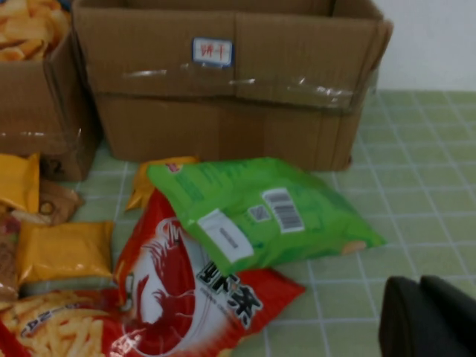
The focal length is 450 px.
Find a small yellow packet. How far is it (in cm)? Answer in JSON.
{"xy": [67, 251], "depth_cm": 40.4}
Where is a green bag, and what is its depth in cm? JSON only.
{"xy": [256, 212], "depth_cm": 33.7}
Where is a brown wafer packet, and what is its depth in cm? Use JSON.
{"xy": [60, 201], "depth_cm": 46.0}
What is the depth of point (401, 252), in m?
0.436
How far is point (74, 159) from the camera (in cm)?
48.0
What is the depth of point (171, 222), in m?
0.364
